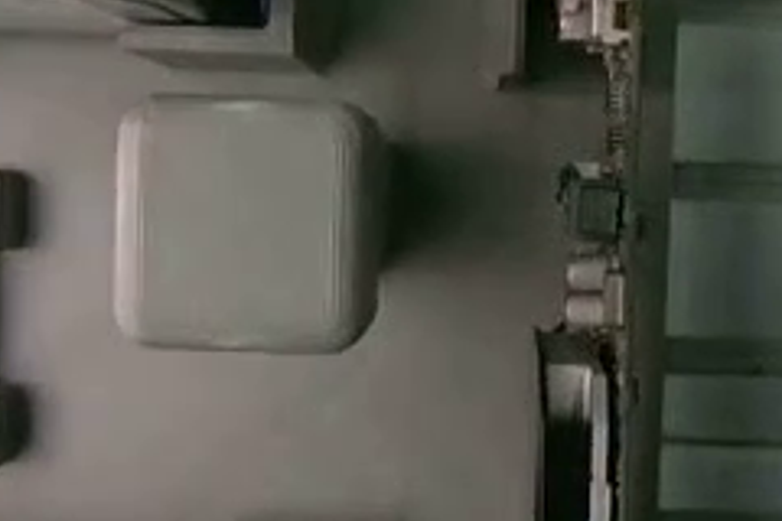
### Split the photo with one vertical cut so the grey block at (246, 226) and the gpu land in different parts: is the gpu in the right or left part?
right

### Sweeping the gpu closer to the grey block at (246, 226): fingers go on which side of the gpu, right or left, in the camera view?
right

### Suppose a person claims the grey block at (246, 226) is closer to the lens than the gpu. Is that person right or wrong?
right

### If they were exactly equal in size, which would fill less of the frame: the gpu or the grey block at (246, 226)?
the gpu

